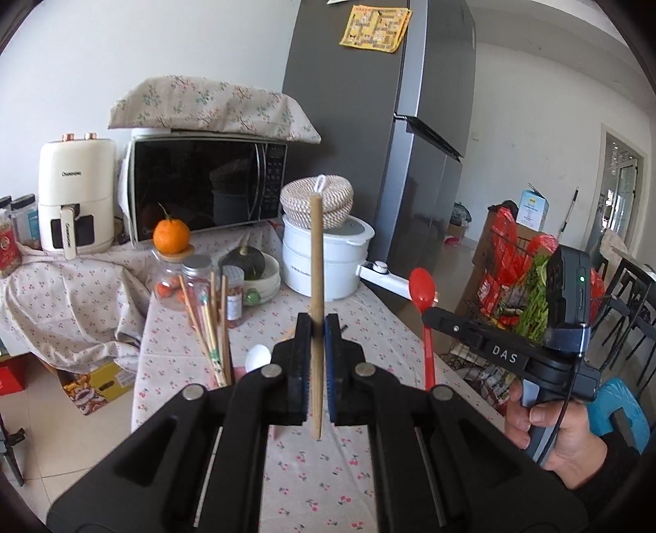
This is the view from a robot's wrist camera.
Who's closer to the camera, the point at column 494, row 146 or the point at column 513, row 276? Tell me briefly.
I'd say the point at column 513, row 276.
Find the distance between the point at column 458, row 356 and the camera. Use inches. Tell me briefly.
20.3 inches or so.
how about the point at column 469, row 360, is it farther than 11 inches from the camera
yes
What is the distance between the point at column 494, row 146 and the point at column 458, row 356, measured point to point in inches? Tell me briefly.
Around 94.9 inches, point to point.
